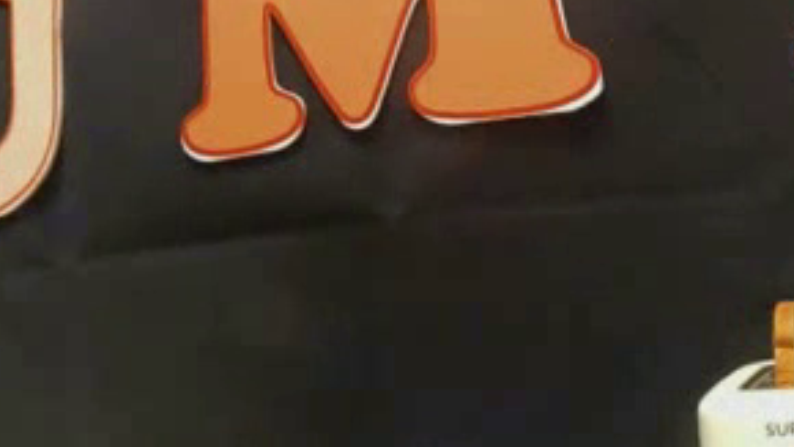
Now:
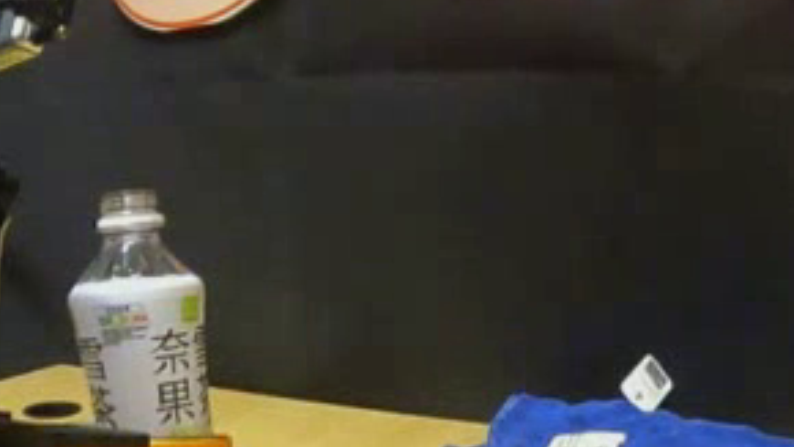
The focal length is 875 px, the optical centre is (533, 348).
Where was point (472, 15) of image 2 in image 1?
[218, 188]
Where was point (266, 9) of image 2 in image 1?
[43, 199]
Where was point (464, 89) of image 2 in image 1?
[217, 254]
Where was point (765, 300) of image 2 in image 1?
[504, 405]
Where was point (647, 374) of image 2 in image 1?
out of view
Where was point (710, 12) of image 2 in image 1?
[418, 160]
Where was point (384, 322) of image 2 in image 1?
out of view
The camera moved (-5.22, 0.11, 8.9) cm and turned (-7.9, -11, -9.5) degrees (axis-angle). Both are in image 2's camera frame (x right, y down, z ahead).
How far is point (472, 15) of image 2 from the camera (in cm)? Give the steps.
Match in image 1: (218, 188)
Lens distortion: too large to triangulate
Estimated depth ≈ 61.3 cm
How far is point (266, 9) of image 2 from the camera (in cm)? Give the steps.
Match in image 1: (43, 199)
Lens distortion: too large to triangulate
Estimated depth ≈ 67.4 cm
